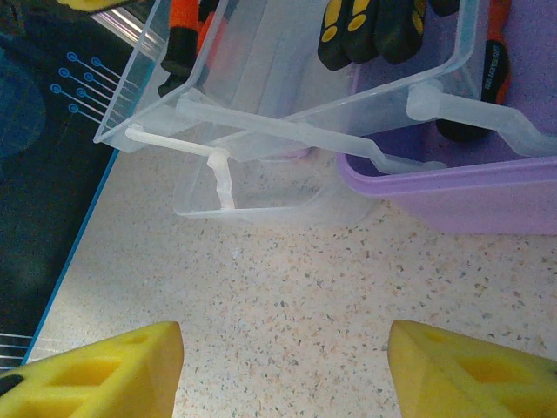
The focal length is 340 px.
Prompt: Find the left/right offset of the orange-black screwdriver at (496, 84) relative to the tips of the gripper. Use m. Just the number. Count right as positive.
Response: 0.101

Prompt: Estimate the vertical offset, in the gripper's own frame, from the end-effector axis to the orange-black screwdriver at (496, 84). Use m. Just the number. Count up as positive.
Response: 0.056

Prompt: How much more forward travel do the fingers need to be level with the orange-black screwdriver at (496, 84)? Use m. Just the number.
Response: 0.103

